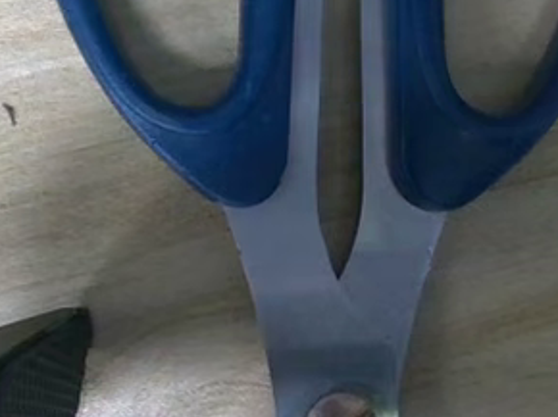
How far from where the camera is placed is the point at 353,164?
10.1 cm

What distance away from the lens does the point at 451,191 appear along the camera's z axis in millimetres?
97

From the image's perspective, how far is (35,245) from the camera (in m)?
0.104

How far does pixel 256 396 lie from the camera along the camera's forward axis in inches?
4.21

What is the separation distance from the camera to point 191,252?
0.104 m

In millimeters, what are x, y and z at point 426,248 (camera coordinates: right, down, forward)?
(19, 5, 99)

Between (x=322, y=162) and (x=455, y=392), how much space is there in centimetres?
3.9

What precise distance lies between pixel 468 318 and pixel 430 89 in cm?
3.4

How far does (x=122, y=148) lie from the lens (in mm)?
103

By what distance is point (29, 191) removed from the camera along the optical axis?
0.104 m

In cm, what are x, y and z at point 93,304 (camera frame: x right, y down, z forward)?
(-2.6, 1.3, 10.5)

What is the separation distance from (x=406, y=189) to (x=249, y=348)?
0.103 feet

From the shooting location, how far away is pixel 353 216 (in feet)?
0.335

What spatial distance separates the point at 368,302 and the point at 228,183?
0.079 ft

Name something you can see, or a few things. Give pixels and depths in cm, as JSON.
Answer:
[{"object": "scissors", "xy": [333, 143], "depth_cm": 10.1}]
